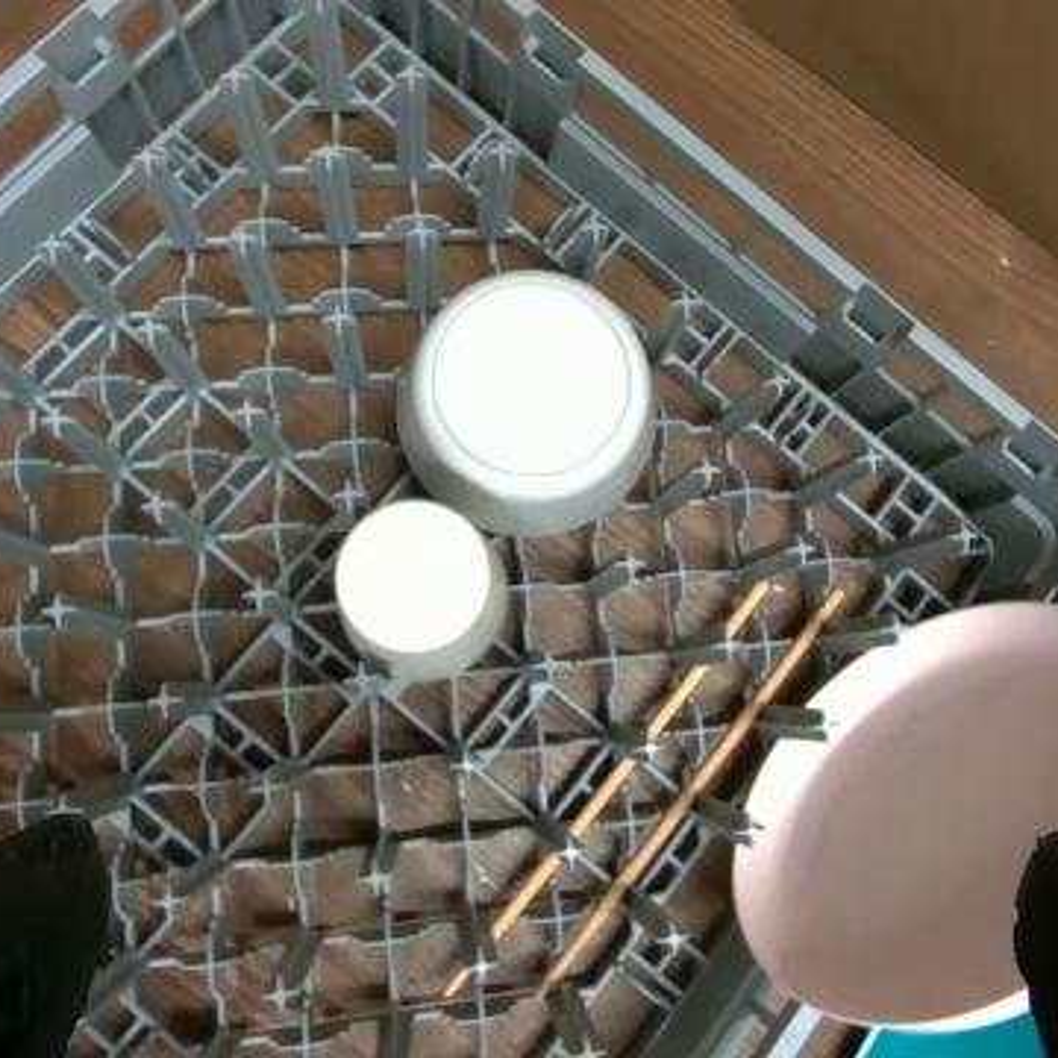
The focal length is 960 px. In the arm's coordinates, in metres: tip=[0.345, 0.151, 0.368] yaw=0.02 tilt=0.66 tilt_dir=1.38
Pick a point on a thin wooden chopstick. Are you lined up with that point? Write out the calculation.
Thin wooden chopstick: pixel (756, 598)
Going straight down, the gripper lands at: (435, 745)
Offset right in the image ≈ 0.153 m
Offset up in the image ≈ 0.073 m
Image right, in the arm's axes = (cos(yaw), sin(yaw)) = (cos(0.02), sin(0.02)) = (1.000, 0.020)
Image up, in the arm's axes = (-sin(yaw), cos(yaw)) = (-0.020, 1.000)
Move = offset right × image right + offset up × image up = 0.153 × (1.000, 0.020) + 0.073 × (-0.020, 1.000) = (0.152, 0.076) m
New position = tip + move = (0.345, 0.151) + (0.152, 0.076) = (0.497, 0.227) m
Length of the move = √(0.152² + 0.076²) = 0.170 m
Lined up (within 0.02 m)? 0.170 ≥ 0.02, so no
